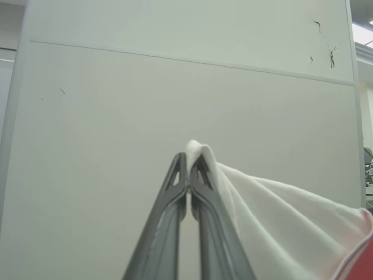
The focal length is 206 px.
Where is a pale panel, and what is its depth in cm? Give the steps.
Location: (163, 106)
Opposite edges: (0, 151), (361, 151)
Size in pixels = 361 - 0 = 361 px
Actual size: about 111.7 cm
Distance from the camera = focal length * actual size / size in pixels = 206 * 111.7 / 361 = 63.7 cm
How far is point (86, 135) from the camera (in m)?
0.549
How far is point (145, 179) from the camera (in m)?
0.565
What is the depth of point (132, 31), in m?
0.599
